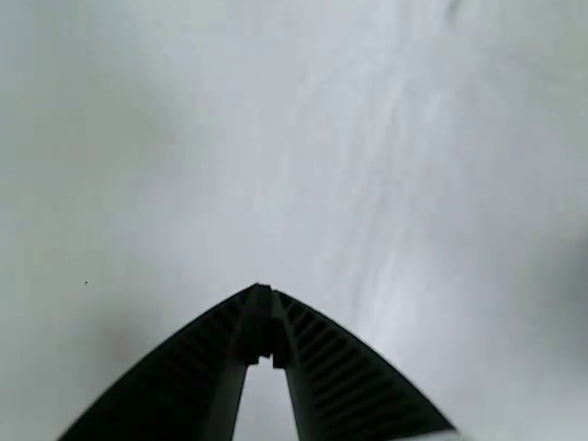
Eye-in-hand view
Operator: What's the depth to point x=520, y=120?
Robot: 0.198 m
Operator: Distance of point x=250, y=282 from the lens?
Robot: 0.222 m
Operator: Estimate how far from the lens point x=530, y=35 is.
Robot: 0.196 m
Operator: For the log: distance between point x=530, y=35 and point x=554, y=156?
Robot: 0.048 m
